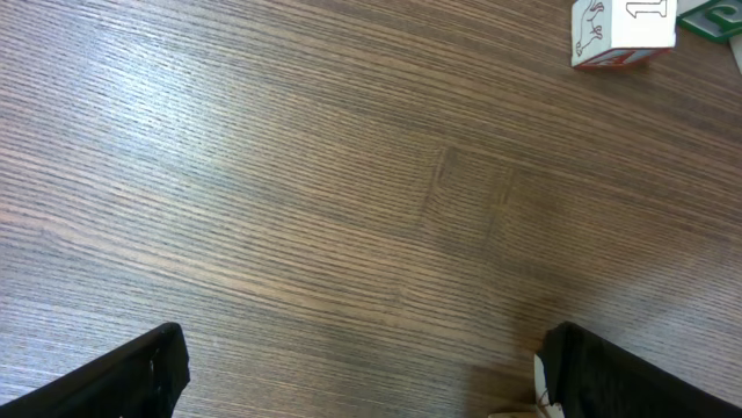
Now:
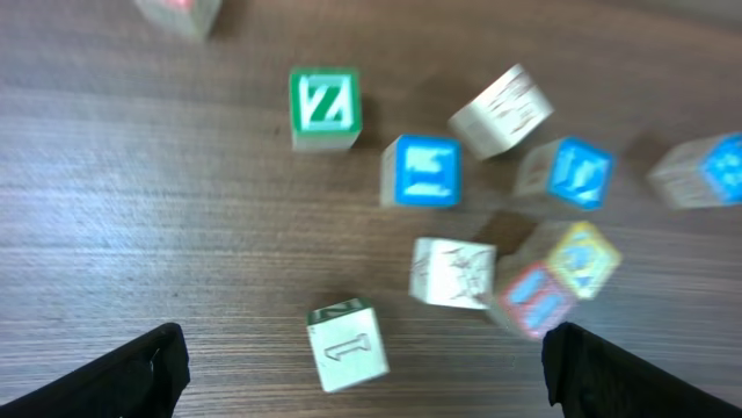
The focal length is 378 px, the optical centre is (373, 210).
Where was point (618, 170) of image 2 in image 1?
out of view
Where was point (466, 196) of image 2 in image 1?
out of view
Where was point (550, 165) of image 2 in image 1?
out of view
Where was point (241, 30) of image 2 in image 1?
out of view
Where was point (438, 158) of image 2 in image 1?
out of view
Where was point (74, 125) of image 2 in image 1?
out of view
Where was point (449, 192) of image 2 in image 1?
out of view
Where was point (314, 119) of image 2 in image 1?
out of view
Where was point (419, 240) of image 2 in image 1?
out of view
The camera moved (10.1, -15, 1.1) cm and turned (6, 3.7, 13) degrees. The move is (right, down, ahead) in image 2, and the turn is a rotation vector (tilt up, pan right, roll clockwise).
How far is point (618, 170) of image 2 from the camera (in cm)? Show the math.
Same point in image 1: out of view, so can't triangulate
Estimated depth ≈ 23.0 cm
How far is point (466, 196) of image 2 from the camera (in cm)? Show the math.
Same point in image 1: out of view, so can't triangulate
Estimated depth ≈ 21.2 cm
